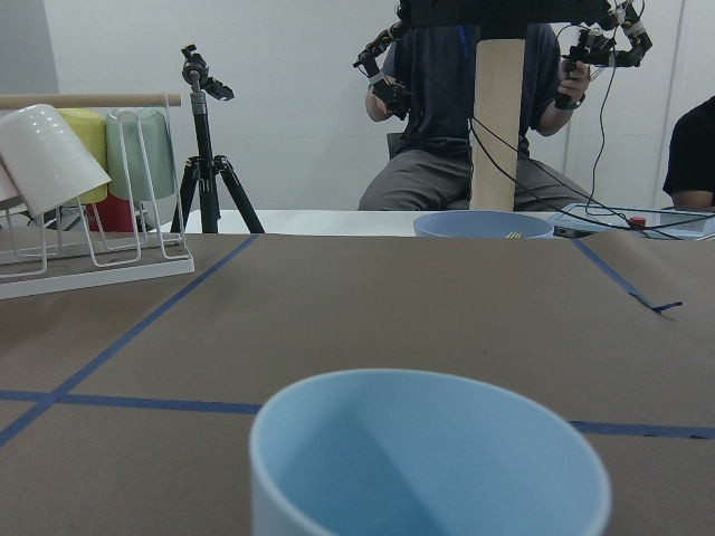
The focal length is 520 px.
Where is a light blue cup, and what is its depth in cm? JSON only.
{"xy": [381, 451], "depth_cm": 17.7}
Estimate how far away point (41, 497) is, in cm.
22.9
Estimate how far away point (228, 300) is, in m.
0.454
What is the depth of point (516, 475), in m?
0.159
